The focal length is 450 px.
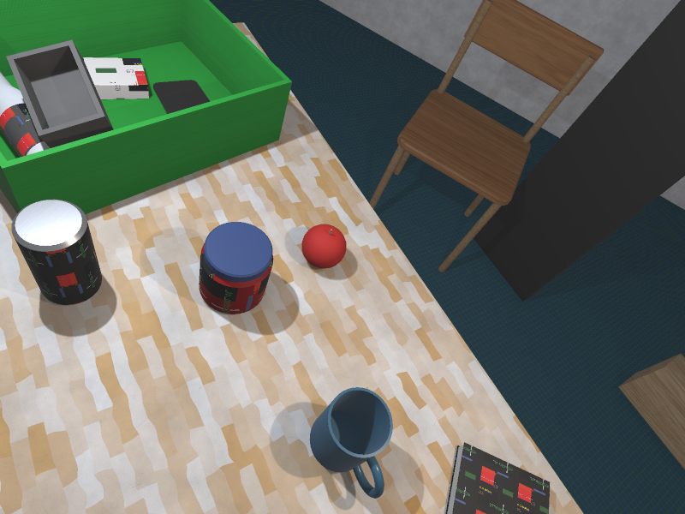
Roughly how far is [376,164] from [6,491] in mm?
1888

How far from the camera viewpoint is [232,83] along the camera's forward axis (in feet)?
2.648

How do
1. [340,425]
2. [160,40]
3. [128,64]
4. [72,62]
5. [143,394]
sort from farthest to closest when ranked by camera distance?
1. [160,40]
2. [128,64]
3. [72,62]
4. [340,425]
5. [143,394]

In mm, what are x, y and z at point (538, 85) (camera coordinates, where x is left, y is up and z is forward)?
(-1113, 976, 2587)

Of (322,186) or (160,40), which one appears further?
(160,40)

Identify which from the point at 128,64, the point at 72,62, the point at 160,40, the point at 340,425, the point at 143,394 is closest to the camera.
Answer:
the point at 143,394

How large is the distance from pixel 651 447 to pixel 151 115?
6.488ft

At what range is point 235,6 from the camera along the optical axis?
2.531 m

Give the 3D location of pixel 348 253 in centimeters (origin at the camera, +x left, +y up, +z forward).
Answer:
(-1.0, 0.6, 70.2)

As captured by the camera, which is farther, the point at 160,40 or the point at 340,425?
the point at 160,40

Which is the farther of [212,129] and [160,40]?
[160,40]

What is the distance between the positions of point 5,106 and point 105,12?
24.4 centimetres

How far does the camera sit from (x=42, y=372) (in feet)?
1.617

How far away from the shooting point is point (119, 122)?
71.3cm

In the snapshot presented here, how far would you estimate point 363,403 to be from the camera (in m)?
0.523

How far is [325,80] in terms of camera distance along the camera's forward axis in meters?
2.383

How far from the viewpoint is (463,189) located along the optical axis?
2210mm

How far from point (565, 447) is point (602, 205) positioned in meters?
0.846

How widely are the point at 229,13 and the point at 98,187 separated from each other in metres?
2.275

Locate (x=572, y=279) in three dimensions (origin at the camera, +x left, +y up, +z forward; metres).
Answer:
(-1.049, -0.104, 2.075)

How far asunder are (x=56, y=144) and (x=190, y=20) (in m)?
0.386

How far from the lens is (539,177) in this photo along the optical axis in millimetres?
1679

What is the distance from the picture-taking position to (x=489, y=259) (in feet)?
6.544
